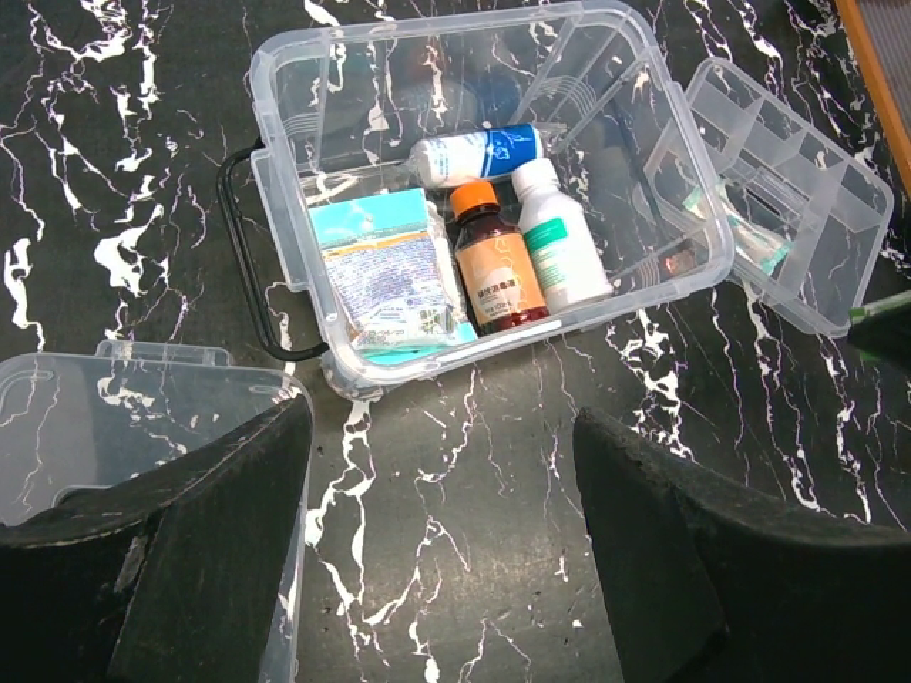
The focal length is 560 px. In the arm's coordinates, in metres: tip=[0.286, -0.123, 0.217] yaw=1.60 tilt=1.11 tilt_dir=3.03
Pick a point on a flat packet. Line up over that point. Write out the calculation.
Flat packet: at (382, 269)
Spot straight below the gripper: (353, 446)
Error right in the picture ≈ 0.007 m
Error up in the picture ≈ 0.097 m
Picture right, in the arm's axes = (cos(yaw), sin(yaw)) = (cos(1.60), sin(1.60)) = (-0.029, 1.000)
Picture up, in the arm's axes = (-sin(yaw), cos(yaw)) = (-1.000, -0.029)
Move = error right · picture right + error up · picture up = 0.007 · (-0.029, 1.000) + 0.097 · (-1.000, -0.029) = (-0.097, 0.004) m
Target = tip + move = (0.286, -0.123) + (-0.097, 0.004) = (0.189, -0.119) m
Distance to move = √((-0.097)² + 0.004²) = 0.097 m
Already lined up (within 0.02 m)? 0.097 ≥ 0.02, so no
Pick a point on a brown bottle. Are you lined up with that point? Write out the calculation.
Brown bottle: at (494, 269)
Spot straight below the gripper: (353, 446)
Error right in the picture ≈ 0.075 m
Error up in the picture ≈ 0.104 m
Picture right, in the arm's axes = (cos(yaw), sin(yaw)) = (cos(1.60), sin(1.60)) = (-0.029, 1.000)
Picture up, in the arm's axes = (-sin(yaw), cos(yaw)) = (-1.000, -0.029)
Move = error right · picture right + error up · picture up = 0.075 · (-0.029, 1.000) + 0.104 · (-1.000, -0.029) = (-0.106, 0.072) m
Target = tip + move = (0.286, -0.123) + (-0.106, 0.072) = (0.180, -0.051) m
Distance to move = √((-0.106)² + 0.072²) = 0.128 m
Lined up (within 0.02 m)? 0.128 ≥ 0.02, so no
